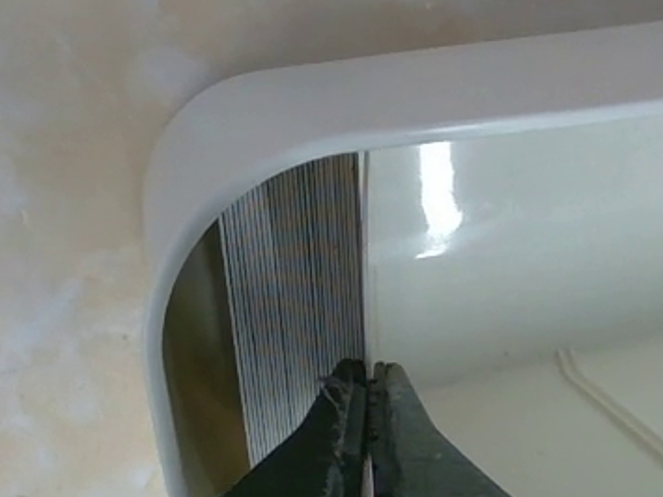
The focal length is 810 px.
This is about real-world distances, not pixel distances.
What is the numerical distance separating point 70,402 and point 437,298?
98 mm

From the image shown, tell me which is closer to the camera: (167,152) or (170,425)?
(170,425)

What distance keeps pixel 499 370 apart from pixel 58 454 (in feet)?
0.398

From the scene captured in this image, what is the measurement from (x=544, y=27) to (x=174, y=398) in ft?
0.431

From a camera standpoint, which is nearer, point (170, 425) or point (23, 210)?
point (170, 425)

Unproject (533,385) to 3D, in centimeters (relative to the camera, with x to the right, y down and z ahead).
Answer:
(5.7, 3.9, 22.4)

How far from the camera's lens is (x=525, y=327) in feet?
0.747

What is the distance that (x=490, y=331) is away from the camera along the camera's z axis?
225 millimetres

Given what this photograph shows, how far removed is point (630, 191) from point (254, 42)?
111mm

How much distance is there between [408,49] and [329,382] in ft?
0.306

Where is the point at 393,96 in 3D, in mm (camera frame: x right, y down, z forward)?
(11, -26, 138)

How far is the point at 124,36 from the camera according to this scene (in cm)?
17.7

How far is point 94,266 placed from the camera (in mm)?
192

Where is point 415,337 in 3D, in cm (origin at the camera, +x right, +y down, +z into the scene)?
(2.3, 2.4, 21.9)

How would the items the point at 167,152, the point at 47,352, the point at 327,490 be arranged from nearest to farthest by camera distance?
the point at 327,490 → the point at 167,152 → the point at 47,352

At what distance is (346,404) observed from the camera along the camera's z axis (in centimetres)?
12.0

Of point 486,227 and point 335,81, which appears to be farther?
point 486,227

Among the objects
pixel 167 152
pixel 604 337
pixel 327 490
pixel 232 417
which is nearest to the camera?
pixel 327 490

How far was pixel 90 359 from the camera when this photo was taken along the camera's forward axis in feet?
0.654

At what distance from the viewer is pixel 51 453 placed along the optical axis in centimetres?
20.5

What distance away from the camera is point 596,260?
22.6 centimetres

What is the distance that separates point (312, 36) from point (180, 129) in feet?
0.126

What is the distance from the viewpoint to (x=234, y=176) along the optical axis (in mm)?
112
